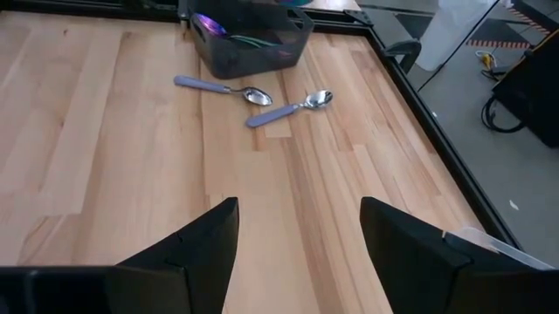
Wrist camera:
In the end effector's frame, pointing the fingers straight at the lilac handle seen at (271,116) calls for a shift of 2.3 centimetres to the left and 4.2 centimetres down.
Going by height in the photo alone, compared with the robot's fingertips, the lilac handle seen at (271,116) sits higher.
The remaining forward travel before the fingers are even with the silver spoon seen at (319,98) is 41.5 centimetres.
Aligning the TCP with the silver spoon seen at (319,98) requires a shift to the right.
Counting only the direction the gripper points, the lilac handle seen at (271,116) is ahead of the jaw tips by 36.0 centimetres.
